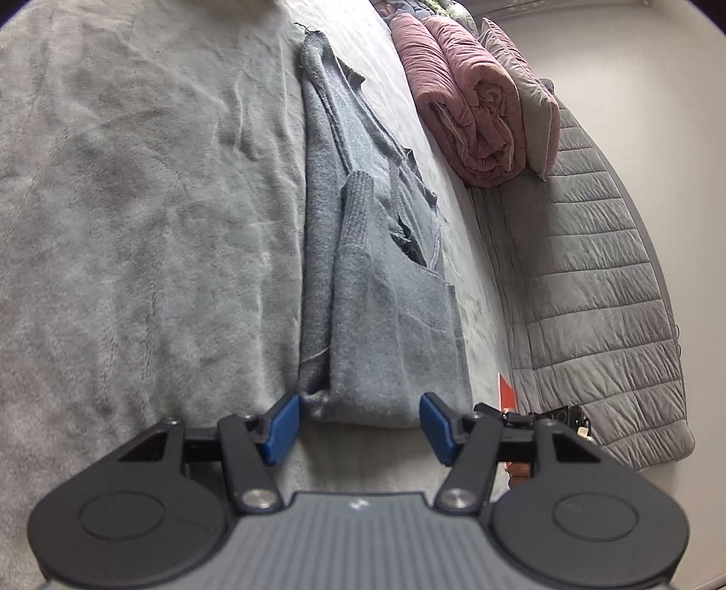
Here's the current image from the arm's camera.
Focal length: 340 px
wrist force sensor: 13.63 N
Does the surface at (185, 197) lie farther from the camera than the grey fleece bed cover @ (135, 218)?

Yes

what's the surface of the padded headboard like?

It has stitched lines running across it that split it into padded bands.

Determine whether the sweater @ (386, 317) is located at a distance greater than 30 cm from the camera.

No

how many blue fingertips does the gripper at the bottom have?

It has two blue fingertips.

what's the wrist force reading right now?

The wrist force sensor reads 13.63 N.

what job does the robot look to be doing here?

It looks like it's handling or folding a grey garment on a bed.

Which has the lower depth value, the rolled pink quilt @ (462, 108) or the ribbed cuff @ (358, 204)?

ribbed cuff

